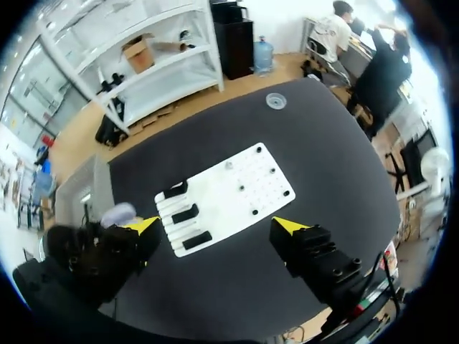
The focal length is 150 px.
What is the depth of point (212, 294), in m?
0.250
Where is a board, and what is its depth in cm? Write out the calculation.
Position in the image: (222, 193)
Endpoints: (207, 169), (239, 232)
Apparent span = sqrt((239 - 207)^2 + (232 - 169)^2) = 71 px
Physical span ≈ 15.9 cm
Depth = focal length * physical span / apparent span = 150 * 15.9 / 71 = 33.6 cm
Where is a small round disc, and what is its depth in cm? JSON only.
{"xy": [275, 99], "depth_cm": 41.5}
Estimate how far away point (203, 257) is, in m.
0.288
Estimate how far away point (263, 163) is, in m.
0.343
